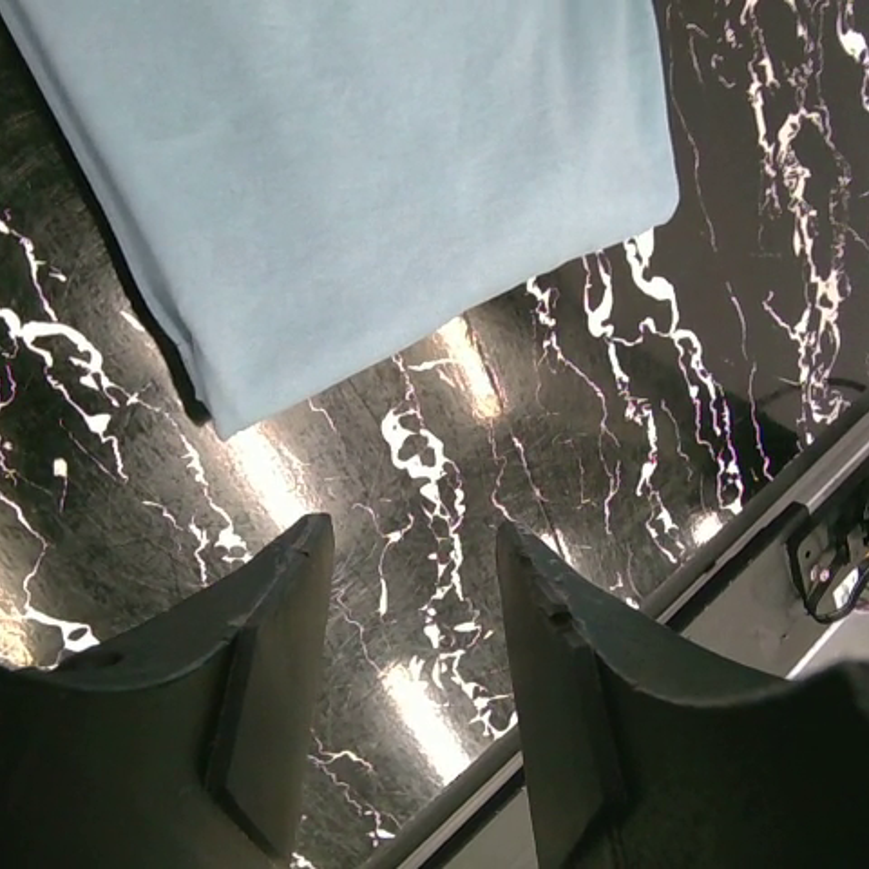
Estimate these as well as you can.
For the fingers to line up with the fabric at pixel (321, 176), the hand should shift 3.6 cm to the left.
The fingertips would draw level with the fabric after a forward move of 15.7 cm.
